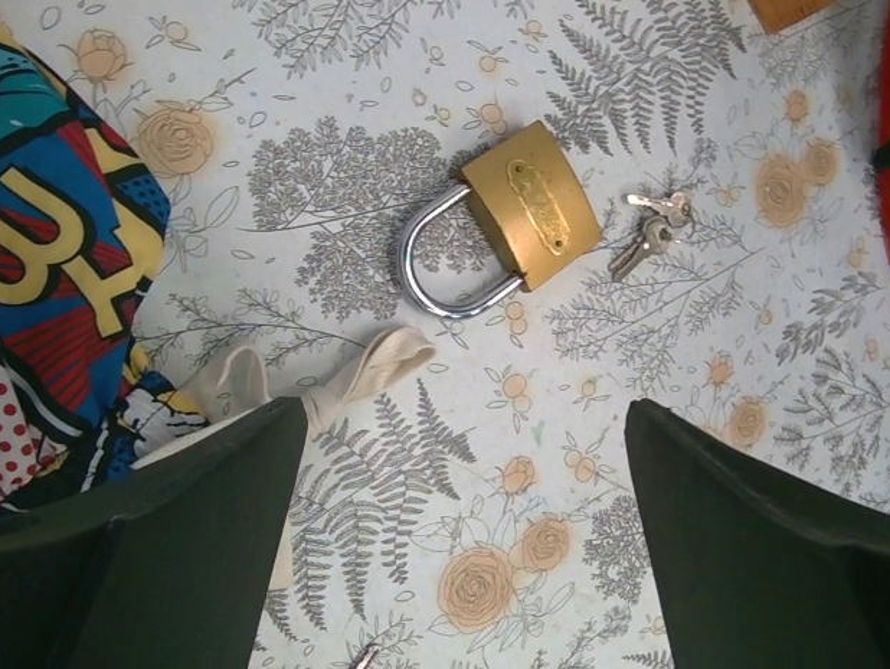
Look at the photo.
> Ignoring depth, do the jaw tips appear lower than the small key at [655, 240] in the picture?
Yes
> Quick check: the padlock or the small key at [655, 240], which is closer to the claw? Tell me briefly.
Nearer: the padlock
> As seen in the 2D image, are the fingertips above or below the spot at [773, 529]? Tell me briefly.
The fingertips appear above the spot at [773, 529] in the 2D image.
